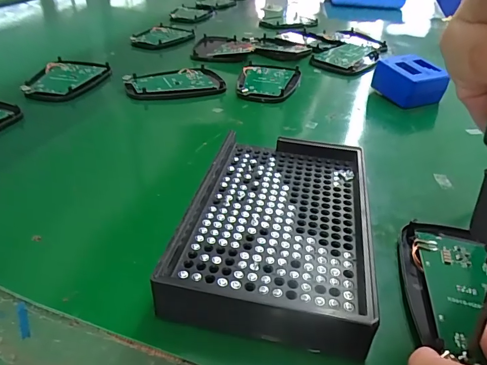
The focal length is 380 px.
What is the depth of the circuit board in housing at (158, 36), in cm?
52.8
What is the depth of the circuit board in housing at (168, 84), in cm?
38.5
